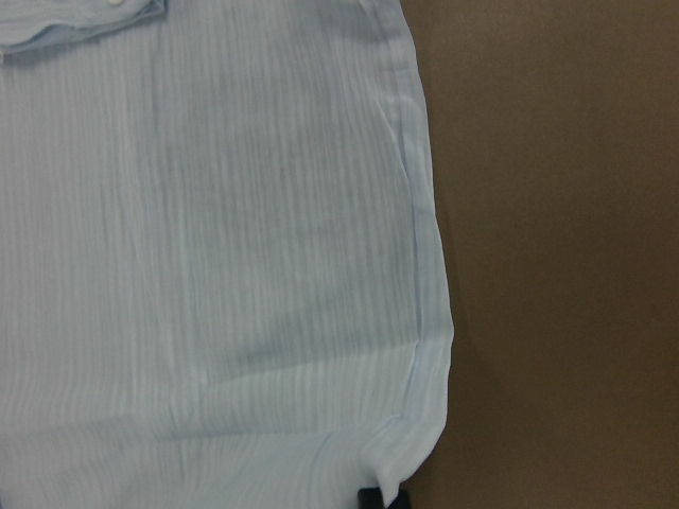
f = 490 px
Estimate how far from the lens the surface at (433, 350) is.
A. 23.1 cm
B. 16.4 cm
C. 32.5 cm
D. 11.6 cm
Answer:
A
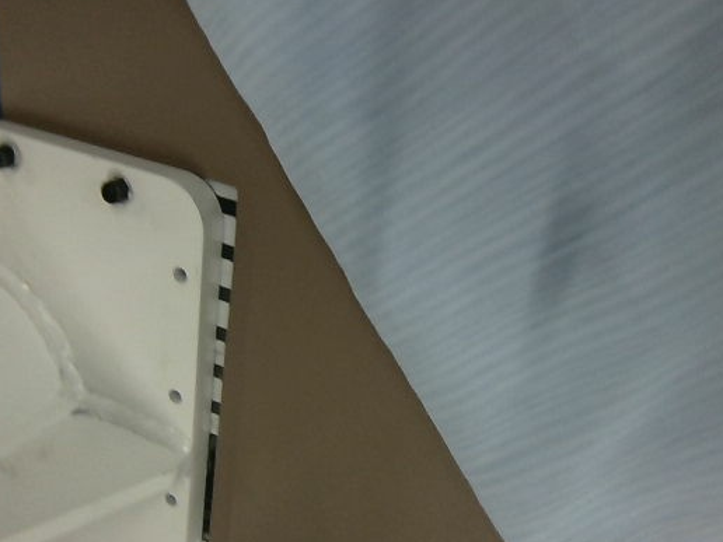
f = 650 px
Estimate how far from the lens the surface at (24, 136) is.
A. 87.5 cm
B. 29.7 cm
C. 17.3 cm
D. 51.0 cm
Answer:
B
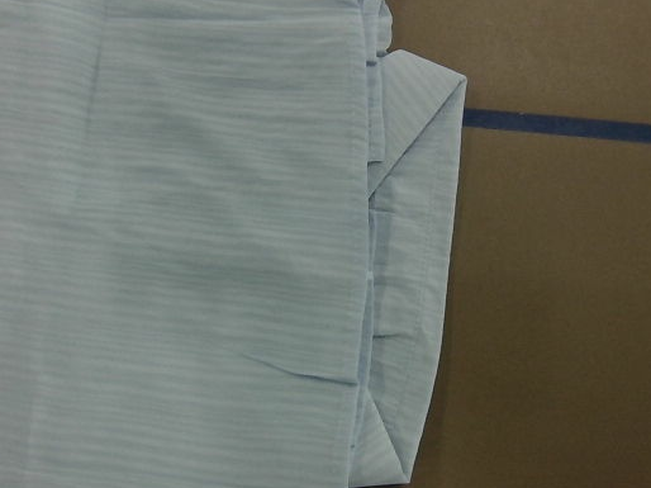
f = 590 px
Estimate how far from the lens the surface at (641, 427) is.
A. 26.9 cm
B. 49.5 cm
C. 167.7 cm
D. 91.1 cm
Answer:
A
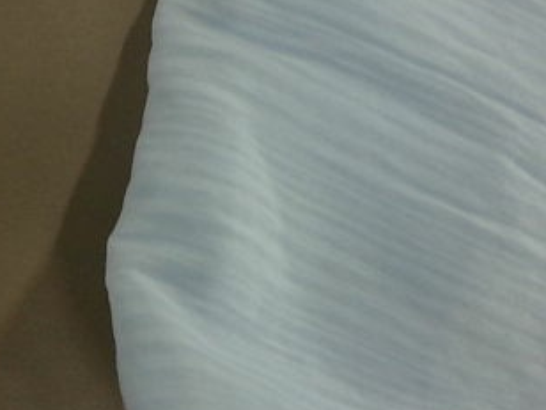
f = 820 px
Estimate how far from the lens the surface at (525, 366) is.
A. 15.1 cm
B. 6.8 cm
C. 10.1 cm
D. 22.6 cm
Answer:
D
